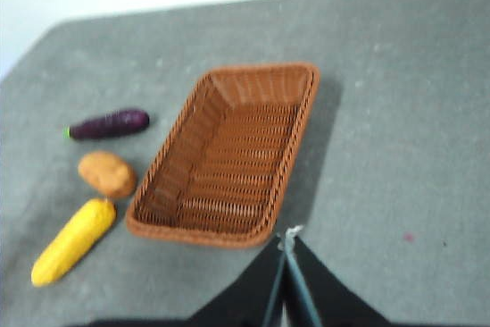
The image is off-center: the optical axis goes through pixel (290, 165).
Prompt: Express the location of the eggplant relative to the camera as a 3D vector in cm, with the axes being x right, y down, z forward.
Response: (-26.5, -7.0, 64.9)

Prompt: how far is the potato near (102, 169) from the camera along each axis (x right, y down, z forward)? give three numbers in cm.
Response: (-26.5, 0.5, 56.8)

